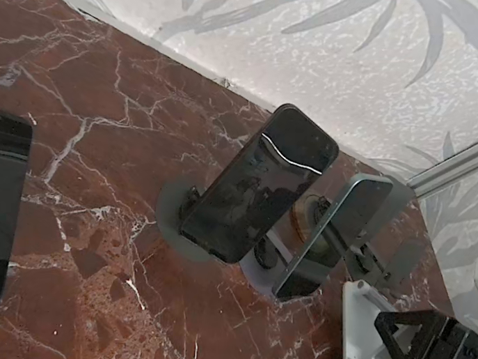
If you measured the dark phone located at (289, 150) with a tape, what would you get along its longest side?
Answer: ~0.144 meters
